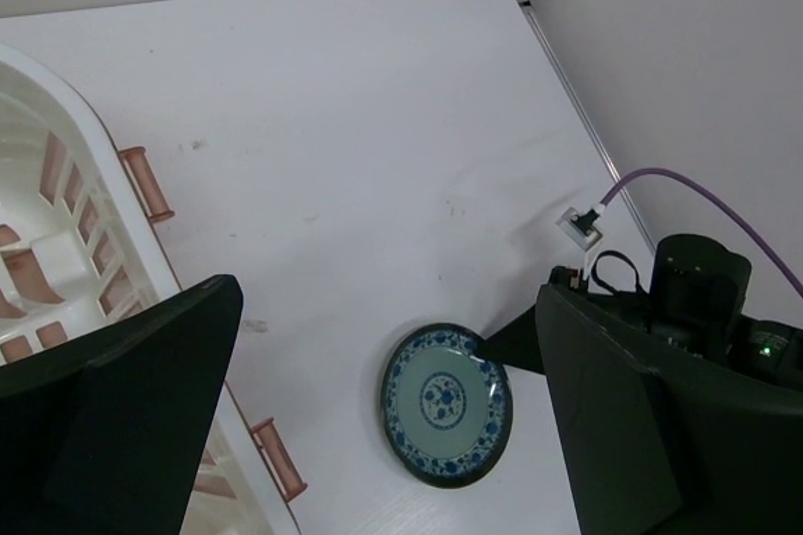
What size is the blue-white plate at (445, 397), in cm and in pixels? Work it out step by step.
Real size ≈ 15.0 cm
Edge pixels: (446, 323), (446, 486)
Size in the image = 486 − 323 = 163 px
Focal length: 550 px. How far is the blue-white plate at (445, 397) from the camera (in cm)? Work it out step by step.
Depth = focal length × real size / size in the image = 550 × 15.0 / 163 = 50.6 cm
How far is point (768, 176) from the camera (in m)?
0.690
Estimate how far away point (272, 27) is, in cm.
56.3
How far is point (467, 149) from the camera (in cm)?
65.0
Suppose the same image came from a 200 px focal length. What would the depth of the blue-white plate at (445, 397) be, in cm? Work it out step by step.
Depth = focal length × real size / size in the image = 200 × 15.0 / 163 = 18.4 cm
